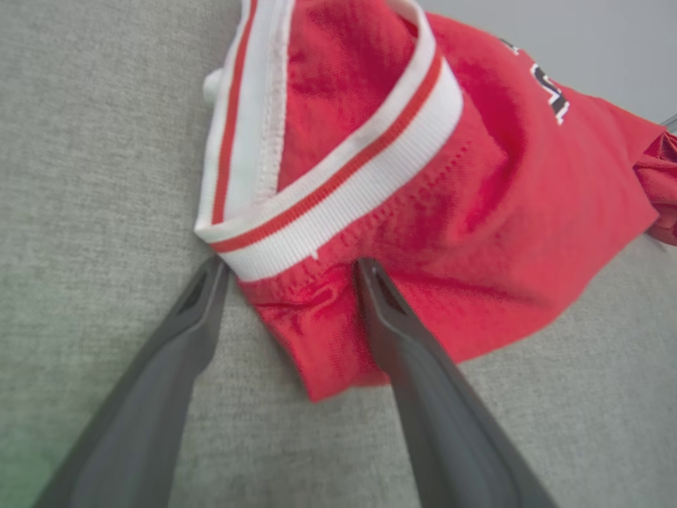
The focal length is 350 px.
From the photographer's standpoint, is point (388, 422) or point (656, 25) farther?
point (656, 25)

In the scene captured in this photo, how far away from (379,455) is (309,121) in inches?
3.72

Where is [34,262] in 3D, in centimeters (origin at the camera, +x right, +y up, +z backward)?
(-7.1, -0.2, -7.2)

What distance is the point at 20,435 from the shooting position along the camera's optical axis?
0.06m

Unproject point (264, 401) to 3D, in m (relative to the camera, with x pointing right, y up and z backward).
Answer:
(-0.019, -0.038, -0.088)

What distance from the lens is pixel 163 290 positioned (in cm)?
8.4

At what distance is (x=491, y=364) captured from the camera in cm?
13.3

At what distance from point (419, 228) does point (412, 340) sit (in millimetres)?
33

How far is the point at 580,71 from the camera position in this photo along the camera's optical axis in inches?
29.90

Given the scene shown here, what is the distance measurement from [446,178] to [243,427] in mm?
80

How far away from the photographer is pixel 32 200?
0.250 ft

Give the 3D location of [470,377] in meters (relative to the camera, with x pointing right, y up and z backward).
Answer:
(0.045, -0.043, -0.125)

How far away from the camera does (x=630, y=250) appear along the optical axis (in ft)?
0.78

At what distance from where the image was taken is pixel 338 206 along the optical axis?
0.298 ft

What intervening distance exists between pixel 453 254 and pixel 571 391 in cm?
10.0

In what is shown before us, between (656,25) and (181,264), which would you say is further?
(656,25)

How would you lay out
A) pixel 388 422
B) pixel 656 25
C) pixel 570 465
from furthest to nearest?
pixel 656 25 → pixel 570 465 → pixel 388 422

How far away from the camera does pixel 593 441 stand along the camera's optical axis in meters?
0.15

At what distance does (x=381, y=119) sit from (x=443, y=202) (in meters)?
0.03

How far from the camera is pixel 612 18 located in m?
0.65

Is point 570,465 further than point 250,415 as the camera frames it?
Yes

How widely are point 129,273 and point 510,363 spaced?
13.6 centimetres

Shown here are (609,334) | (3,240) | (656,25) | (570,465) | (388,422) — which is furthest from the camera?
(656,25)
